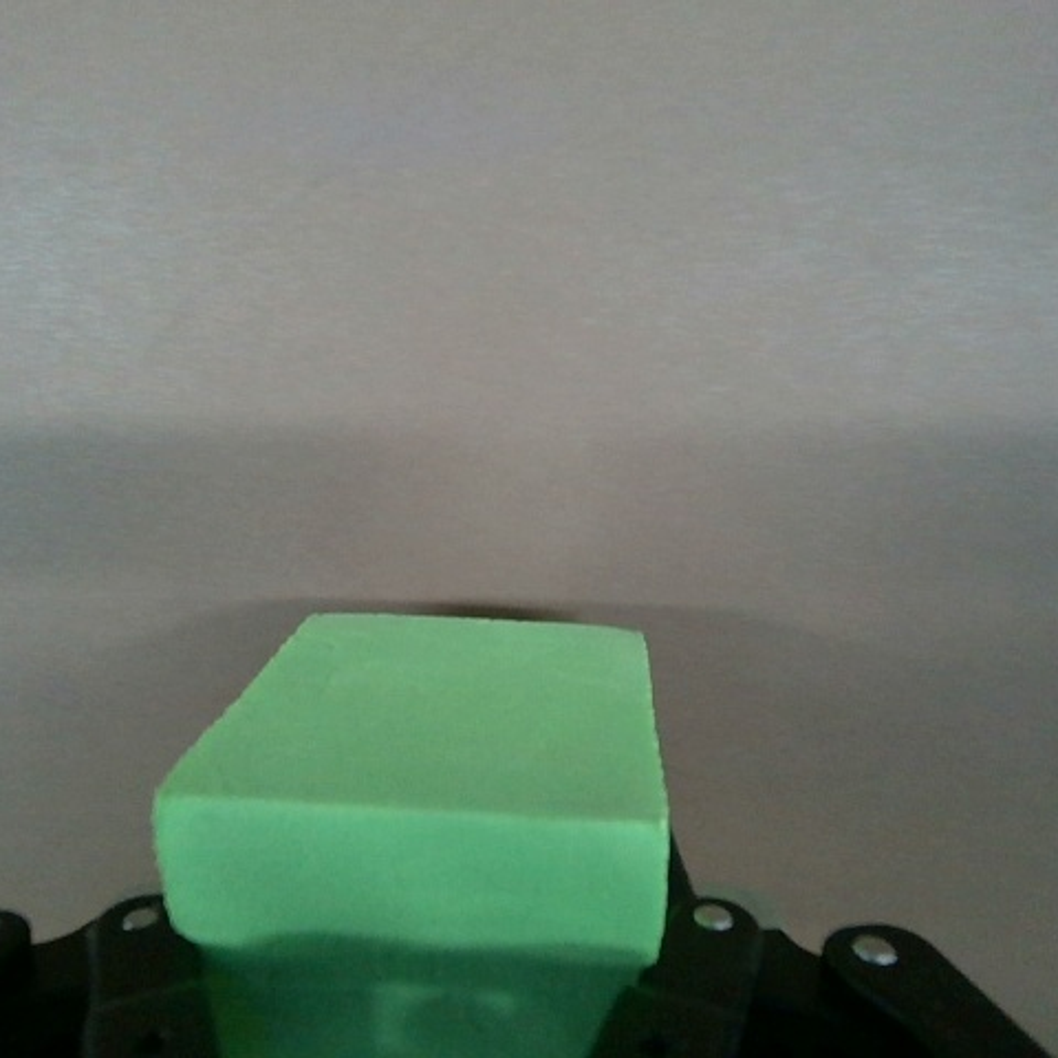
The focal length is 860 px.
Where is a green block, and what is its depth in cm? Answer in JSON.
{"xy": [439, 783], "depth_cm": 10.0}
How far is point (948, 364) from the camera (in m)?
0.167
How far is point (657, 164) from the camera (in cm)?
16.1
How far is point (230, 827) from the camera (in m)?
0.096
